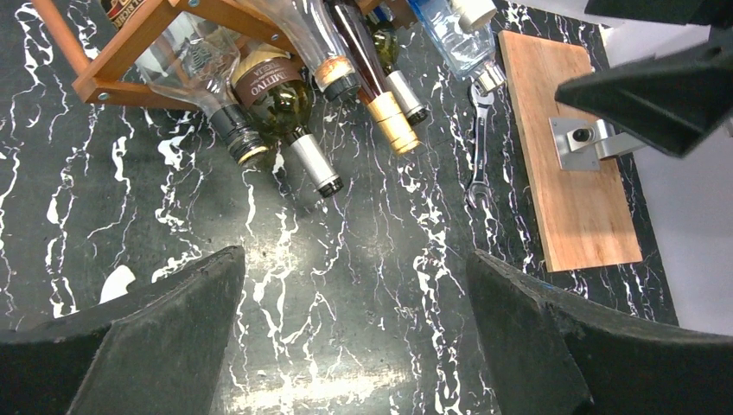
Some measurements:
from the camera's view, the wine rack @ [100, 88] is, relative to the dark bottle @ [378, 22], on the left.
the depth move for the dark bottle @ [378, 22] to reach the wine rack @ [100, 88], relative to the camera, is closer
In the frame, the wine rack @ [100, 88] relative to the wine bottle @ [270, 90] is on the left.
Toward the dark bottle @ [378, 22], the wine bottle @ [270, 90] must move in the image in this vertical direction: up.
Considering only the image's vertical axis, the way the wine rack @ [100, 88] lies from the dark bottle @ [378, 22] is down.
